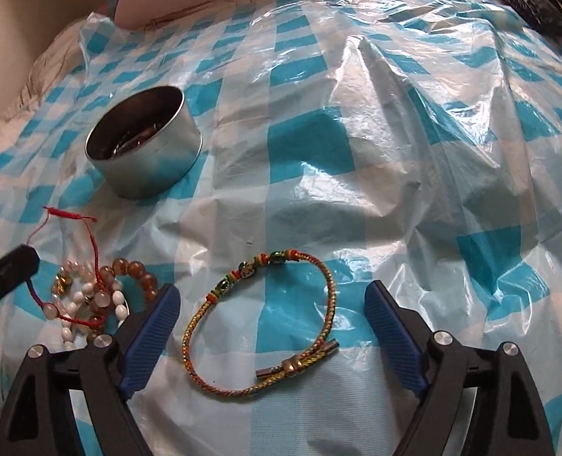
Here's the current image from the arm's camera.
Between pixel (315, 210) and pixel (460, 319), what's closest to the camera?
Pixel (460, 319)
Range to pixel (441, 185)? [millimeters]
124 mm
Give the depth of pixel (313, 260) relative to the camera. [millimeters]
128 mm
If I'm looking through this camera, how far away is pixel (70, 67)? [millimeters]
418 mm
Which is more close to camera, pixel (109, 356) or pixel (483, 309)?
Pixel (109, 356)
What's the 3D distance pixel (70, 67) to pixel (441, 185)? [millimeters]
796 mm
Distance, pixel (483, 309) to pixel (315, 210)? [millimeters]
106 mm
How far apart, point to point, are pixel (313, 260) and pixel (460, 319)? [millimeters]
79 mm
